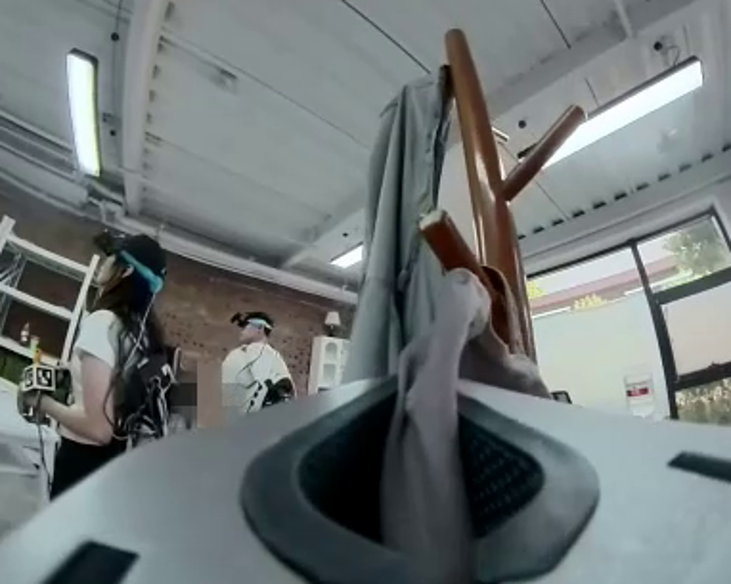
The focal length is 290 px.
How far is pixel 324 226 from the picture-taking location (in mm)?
2998

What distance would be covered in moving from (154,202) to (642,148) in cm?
487.5

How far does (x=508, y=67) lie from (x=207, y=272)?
3735 millimetres

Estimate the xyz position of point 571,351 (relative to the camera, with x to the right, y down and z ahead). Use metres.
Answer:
(2.191, 0.729, 2.682)

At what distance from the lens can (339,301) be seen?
438.9cm

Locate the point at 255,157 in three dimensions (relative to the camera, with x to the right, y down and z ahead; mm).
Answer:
(-930, -1058, 2164)

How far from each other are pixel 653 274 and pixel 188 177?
4.732 meters

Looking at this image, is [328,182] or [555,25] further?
[328,182]

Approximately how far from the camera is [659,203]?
6.038ft

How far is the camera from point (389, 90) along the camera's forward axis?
1.488 metres

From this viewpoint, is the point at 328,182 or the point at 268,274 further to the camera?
the point at 268,274

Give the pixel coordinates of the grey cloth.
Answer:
[423,473]

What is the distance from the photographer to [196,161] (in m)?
2.246

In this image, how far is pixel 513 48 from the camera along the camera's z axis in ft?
3.557

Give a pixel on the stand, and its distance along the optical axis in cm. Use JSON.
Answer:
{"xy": [471, 138], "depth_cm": 22.7}

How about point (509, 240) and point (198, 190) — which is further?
point (198, 190)

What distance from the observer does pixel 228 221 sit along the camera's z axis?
3183mm

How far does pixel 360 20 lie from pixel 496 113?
935 mm

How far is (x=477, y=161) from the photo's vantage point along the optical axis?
8.54 inches
